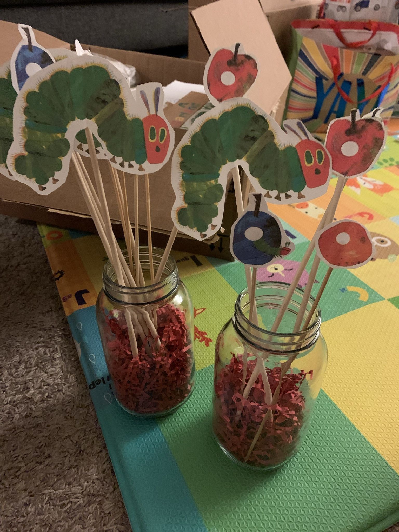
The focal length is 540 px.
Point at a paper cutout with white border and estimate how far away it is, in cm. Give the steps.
Position in the image: (275, 145)
Edges: (172, 182), (327, 152)
Size in the image = √((327 - 172)² + (182 - 152)²) = 158 px
True size ≈ 11.8 cm
Distance = focal length × true size / size in the image = 540 × 11.8 / 158 = 40.3 cm
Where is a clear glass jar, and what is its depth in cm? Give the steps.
Position in the image: (267, 366)
Edges: (256, 469), (280, 283)
Size in the image = √((280 - 256)² + (469 - 283)²) = 188 px
True size ≈ 18.3 cm
Distance = focal length × true size / size in the image = 540 × 18.3 / 188 = 52.6 cm
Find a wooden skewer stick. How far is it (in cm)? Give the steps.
Position in the image: (289, 295)
Edges: (247, 459), (340, 176)
Size in the image = √((340 - 247)² + (459 - 176)²) = 298 px
True size ≈ 24.4 cm
Distance = focal length × true size / size in the image = 540 × 24.4 / 298 = 44.2 cm
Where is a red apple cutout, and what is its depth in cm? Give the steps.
Position in the image: (355, 142)
Edges: (337, 174), (377, 107)
Size in the image = √((377 - 337)² + (174 - 107)²) = 78 px
True size ≈ 5.6 cm
Distance = focal length × true size / size in the image = 540 × 5.6 / 78 = 38.8 cm
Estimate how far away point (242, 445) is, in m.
0.549
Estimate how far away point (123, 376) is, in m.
0.572
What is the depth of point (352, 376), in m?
0.663
